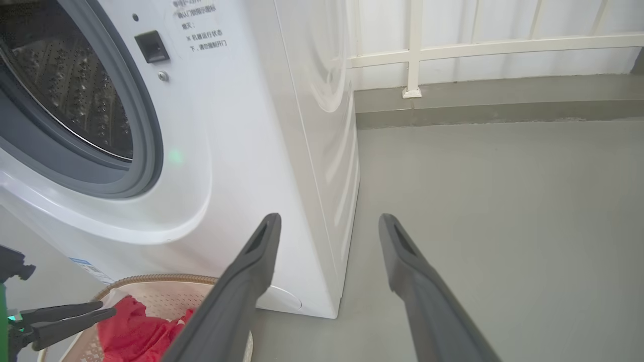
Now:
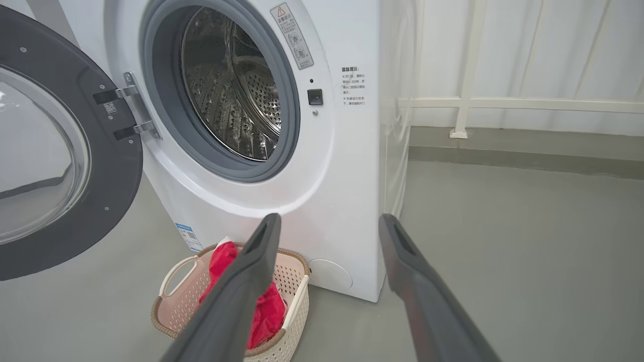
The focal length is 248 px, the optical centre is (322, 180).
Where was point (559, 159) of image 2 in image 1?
[518, 108]
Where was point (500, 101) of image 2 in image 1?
[452, 50]
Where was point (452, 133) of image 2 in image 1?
[404, 93]
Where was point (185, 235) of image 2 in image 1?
[88, 269]
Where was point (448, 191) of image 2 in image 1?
[406, 160]
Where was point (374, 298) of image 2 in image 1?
[332, 314]
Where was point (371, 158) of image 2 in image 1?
[267, 141]
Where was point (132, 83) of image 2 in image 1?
out of view
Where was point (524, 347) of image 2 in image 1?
[513, 343]
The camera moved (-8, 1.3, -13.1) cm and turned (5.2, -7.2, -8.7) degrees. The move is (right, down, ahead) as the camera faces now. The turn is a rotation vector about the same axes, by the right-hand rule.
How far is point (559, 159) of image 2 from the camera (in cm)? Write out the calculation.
Match in image 1: (518, 108)
Lens distortion: too large to triangulate
Depth ≈ 82.9 cm
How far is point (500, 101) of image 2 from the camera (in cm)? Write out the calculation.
Match in image 1: (452, 50)
Lens distortion: small
Corrected for the turn = (452, 50) rotated by (-5.2, 7.2, 8.7) degrees = (506, 92)
Parallax in y = 92 - 101 = -9 px, too small to triangulate
Depth ≈ 88.4 cm
